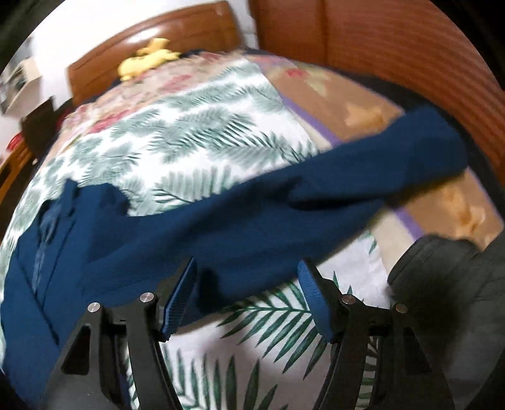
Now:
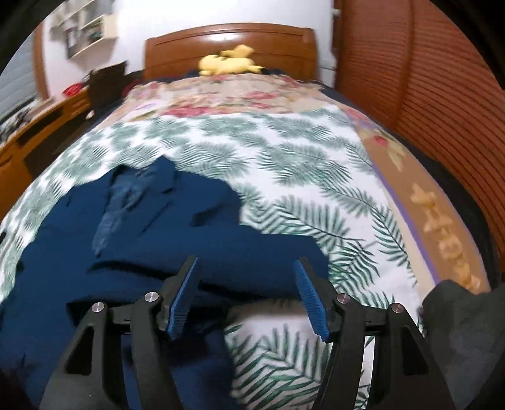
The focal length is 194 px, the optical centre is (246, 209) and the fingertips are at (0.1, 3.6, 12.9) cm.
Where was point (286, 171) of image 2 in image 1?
[173, 146]
